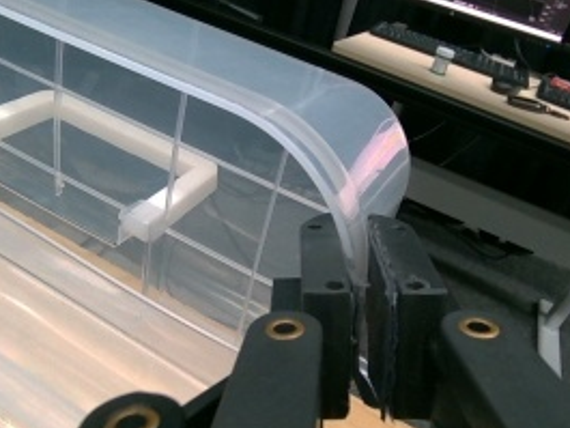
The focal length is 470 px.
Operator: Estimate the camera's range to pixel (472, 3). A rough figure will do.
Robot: 129 cm
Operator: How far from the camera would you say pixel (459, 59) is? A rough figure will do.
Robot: 121 cm
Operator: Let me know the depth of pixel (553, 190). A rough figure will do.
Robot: 168 cm
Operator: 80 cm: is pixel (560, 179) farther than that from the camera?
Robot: Yes
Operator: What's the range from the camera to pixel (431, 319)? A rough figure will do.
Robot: 8 cm
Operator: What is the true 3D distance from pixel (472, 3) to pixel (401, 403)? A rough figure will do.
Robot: 146 cm
